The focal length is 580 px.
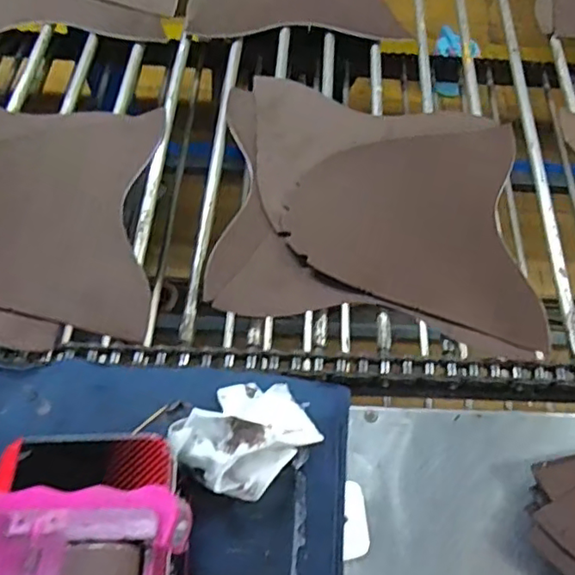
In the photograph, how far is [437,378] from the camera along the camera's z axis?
0.482 m

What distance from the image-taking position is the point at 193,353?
1.631 ft

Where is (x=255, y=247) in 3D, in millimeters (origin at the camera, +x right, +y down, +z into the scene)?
(-29, -37, 543)

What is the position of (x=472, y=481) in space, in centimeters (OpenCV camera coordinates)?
(13.9, 14.6, 41.8)

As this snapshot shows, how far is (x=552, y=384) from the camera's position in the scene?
18.76 inches

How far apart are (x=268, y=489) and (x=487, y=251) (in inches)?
11.92

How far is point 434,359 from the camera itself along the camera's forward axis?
49.2 cm

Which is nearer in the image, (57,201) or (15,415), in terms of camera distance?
(15,415)

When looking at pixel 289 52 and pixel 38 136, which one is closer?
pixel 38 136

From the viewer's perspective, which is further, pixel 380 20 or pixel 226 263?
pixel 380 20

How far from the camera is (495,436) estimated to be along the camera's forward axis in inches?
17.12

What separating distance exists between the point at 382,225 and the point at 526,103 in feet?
0.855

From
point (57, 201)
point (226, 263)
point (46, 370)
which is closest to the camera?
point (46, 370)

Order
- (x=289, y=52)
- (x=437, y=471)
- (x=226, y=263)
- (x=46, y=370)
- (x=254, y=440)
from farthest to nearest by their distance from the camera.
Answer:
(x=289, y=52) > (x=226, y=263) > (x=46, y=370) > (x=437, y=471) > (x=254, y=440)

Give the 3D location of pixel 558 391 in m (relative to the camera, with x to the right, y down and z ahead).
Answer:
(0.234, 0.090, 0.478)

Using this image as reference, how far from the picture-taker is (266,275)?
1.714 ft

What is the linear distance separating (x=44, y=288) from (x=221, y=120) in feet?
0.850

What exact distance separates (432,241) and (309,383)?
19.5 centimetres

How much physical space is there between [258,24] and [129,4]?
16.1 cm

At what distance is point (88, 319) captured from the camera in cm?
51.7

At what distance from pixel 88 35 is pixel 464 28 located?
0.463 m

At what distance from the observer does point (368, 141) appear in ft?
2.029

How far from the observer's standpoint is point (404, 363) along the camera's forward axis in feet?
1.607
